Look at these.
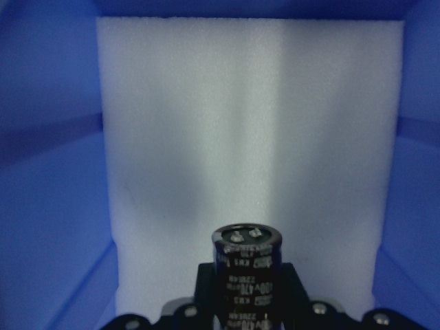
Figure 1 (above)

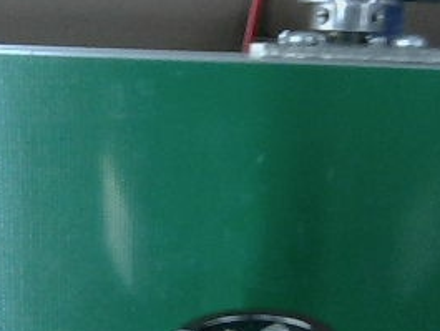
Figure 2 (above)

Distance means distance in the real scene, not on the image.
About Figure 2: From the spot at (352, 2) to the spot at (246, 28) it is 55 millimeters.
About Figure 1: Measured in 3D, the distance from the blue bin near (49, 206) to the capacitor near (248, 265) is 99 millimeters.
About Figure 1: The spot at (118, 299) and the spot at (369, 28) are 248 millimeters apart.
